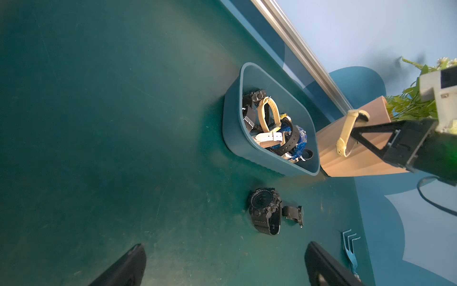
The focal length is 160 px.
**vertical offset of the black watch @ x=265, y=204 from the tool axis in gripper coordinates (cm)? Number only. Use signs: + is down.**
9.6

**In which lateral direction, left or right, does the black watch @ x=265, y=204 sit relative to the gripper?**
right

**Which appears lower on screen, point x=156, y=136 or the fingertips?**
the fingertips

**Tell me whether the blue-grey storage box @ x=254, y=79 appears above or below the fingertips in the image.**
above

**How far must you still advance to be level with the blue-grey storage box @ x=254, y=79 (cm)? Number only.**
27.2

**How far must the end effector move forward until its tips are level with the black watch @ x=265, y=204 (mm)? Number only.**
125

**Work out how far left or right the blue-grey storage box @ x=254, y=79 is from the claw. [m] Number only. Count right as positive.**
0.055

